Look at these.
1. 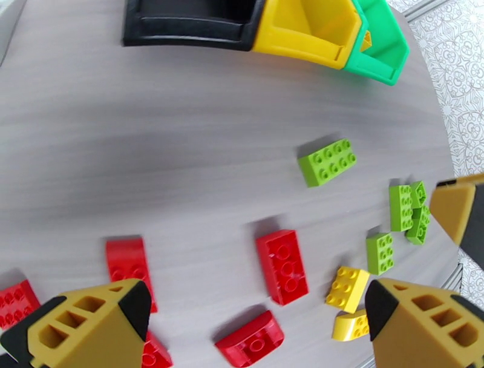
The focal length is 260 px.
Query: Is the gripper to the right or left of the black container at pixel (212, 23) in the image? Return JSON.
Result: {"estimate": "right"}
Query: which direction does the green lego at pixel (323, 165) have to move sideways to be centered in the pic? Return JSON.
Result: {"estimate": "left"}
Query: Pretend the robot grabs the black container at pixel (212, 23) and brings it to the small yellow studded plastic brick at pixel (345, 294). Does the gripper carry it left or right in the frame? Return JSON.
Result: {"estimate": "right"}
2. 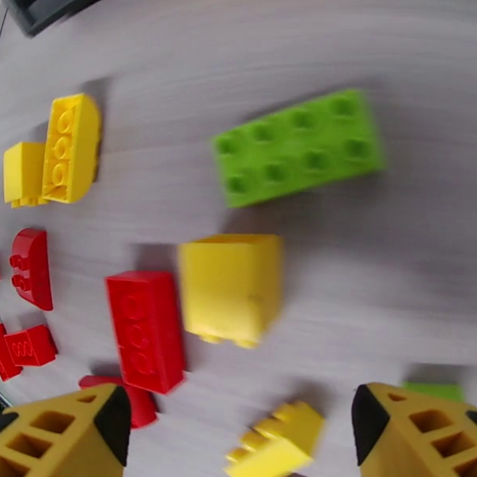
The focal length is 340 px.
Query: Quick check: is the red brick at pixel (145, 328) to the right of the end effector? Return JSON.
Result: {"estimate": false}
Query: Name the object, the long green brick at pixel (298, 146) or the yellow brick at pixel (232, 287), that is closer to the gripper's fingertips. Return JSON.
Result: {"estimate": "yellow brick"}
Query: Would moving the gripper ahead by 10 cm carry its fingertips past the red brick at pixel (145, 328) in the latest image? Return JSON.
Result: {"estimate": true}
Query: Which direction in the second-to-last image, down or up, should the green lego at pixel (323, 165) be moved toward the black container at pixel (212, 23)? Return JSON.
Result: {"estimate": "up"}
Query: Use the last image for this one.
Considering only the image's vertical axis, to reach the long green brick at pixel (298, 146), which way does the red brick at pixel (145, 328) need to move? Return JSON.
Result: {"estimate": "up"}
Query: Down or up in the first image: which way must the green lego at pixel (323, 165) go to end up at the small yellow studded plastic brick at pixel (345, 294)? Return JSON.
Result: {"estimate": "down"}
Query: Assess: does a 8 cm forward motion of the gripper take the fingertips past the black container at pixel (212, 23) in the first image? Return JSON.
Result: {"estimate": false}
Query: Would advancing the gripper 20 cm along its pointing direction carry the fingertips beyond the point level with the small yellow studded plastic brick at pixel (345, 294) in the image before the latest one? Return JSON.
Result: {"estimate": true}
